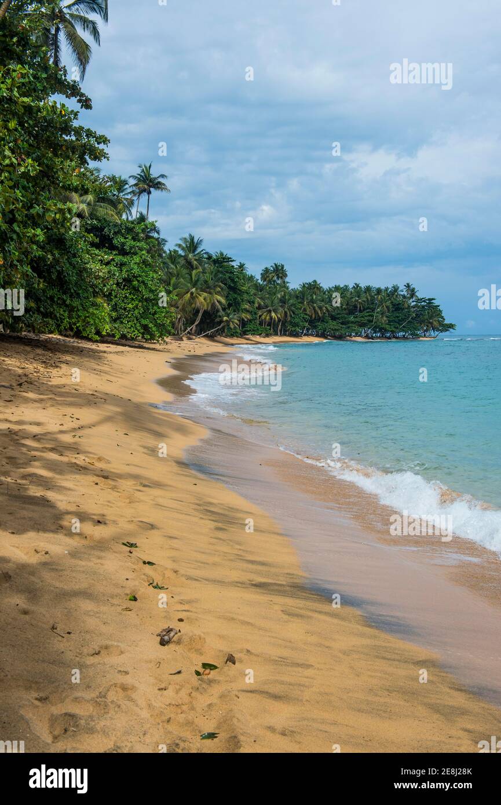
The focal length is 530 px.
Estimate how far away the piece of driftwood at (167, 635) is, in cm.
363.9
